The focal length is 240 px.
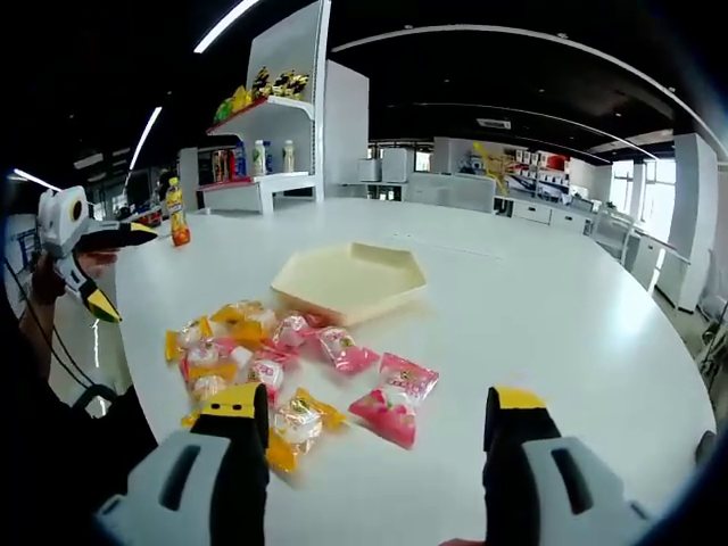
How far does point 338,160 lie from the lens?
279.5cm

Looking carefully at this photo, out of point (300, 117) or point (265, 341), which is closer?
point (265, 341)

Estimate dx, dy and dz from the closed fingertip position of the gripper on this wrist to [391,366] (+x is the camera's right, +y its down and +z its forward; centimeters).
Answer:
(0.3, 2.2, 6.0)

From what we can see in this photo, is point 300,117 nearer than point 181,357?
No

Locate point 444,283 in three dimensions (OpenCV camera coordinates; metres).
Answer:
(0.109, 0.015, 0.363)

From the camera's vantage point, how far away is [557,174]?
174.69 inches

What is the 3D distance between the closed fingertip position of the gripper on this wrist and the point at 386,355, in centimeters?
7.5

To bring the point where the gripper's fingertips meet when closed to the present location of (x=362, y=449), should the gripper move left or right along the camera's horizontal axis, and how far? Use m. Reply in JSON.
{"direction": "left", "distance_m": 0.020}

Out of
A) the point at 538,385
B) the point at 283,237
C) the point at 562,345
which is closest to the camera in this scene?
the point at 538,385

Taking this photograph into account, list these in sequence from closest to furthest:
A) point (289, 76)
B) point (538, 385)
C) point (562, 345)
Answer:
point (538, 385) → point (562, 345) → point (289, 76)

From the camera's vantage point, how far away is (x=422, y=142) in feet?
19.013

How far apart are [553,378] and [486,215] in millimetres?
889

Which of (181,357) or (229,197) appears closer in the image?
(181,357)

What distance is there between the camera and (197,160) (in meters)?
4.635

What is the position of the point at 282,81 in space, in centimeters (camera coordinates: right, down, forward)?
(-43.2, -90.8, 79.0)

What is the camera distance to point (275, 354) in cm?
20.2

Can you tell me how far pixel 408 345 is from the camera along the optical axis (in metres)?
0.237

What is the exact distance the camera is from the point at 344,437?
0.465 feet

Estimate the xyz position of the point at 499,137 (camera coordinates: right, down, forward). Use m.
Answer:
(3.274, -3.579, 4.873)

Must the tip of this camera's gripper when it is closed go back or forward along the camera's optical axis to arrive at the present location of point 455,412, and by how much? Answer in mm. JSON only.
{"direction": "forward", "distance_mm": 31}

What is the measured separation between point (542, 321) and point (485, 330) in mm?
96

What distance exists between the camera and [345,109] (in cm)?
268.2

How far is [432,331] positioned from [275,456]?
0.202m

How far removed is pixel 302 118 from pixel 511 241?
3.633 feet

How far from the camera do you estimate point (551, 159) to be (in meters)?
4.412

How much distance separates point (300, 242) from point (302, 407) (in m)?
0.453

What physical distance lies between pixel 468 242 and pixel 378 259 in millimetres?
279
